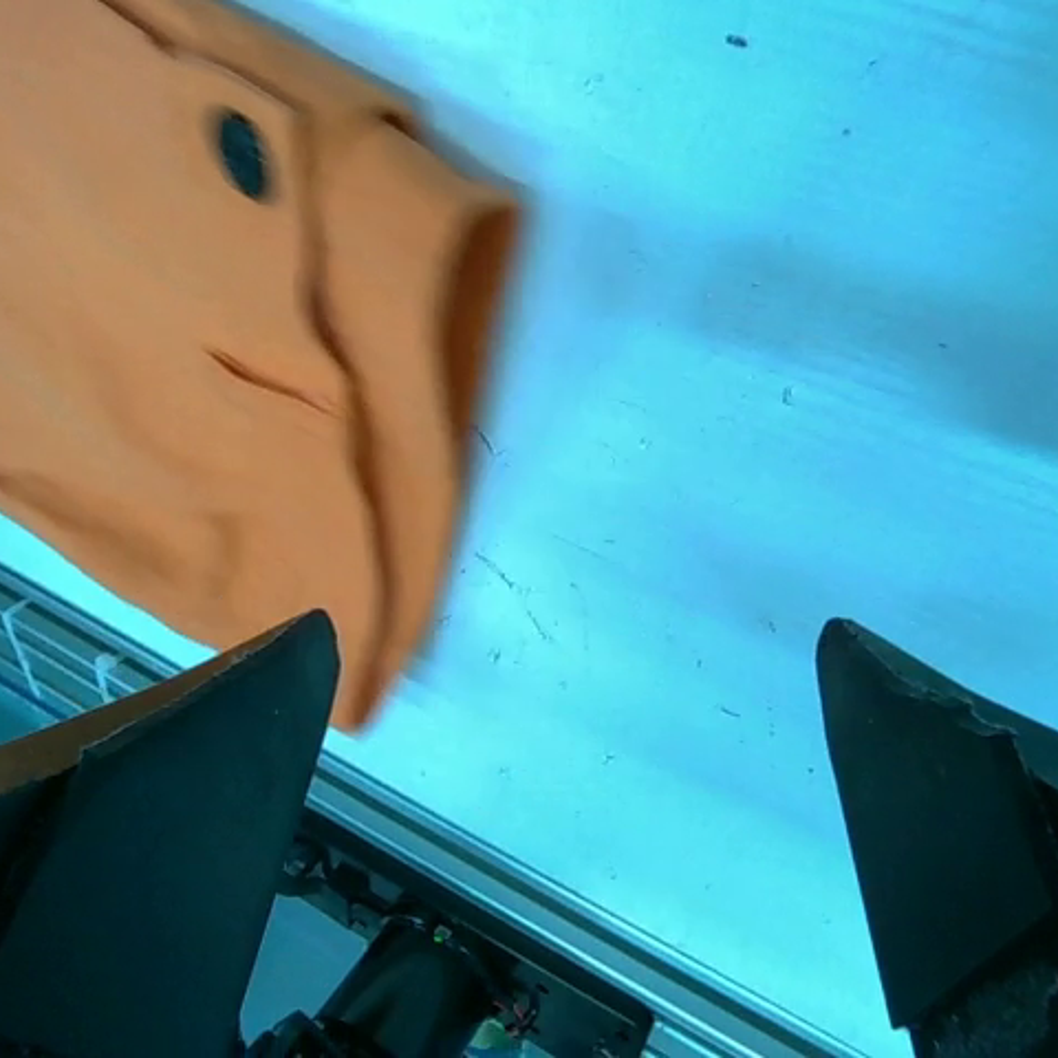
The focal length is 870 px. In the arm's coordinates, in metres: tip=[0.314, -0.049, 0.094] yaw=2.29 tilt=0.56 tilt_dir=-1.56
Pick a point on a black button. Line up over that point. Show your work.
Black button: pixel (241, 144)
Spot straight below the gripper: (732, 456)
Offset right in the picture: about -0.126 m
Offset up in the picture: about 0.066 m
Picture right, in the arm's axes = (cos(yaw), sin(yaw)) = (cos(2.29), sin(2.29)) = (-0.659, 0.752)
Picture up, in the arm's axes = (-sin(yaw), cos(yaw)) = (-0.752, -0.659)
Move = offset right * picture right + offset up * picture up = -0.126 * (-0.659, 0.752) + 0.066 * (-0.752, -0.659) = (0.033, -0.138) m
New position = tip + move = (0.314, -0.049) + (0.033, -0.138) = (0.347, -0.187) m
Distance to move = sqrt(0.033^2 + (-0.138)^2) = 0.142 m
Lined up before the move (within 0.02 m)? 0.142 >= 0.02, so no
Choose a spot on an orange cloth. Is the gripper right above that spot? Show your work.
Orange cloth: pixel (197, 358)
Spot straight below the gripper: (732, 456)
Offset right in the picture: about -0.163 m
Offset up in the picture: about 0.005 m
Picture right, in the arm's axes = (cos(yaw), sin(yaw)) = (cos(2.29), sin(2.29)) = (-0.659, 0.752)
Picture up, in the arm's axes = (-sin(yaw), cos(yaw)) = (-0.752, -0.659)
Move = offset right * picture right + offset up * picture up = -0.163 * (-0.659, 0.752) + 0.005 * (-0.752, -0.659) = (0.104, -0.126) m
New position = tip + move = (0.314, -0.049) + (0.104, -0.126) = (0.418, -0.175) m
Distance to move = sqrt(0.104^2 + (-0.126)^2) = 0.163 m
Lined up (within 0.02 m)? 0.163 >= 0.02, so no
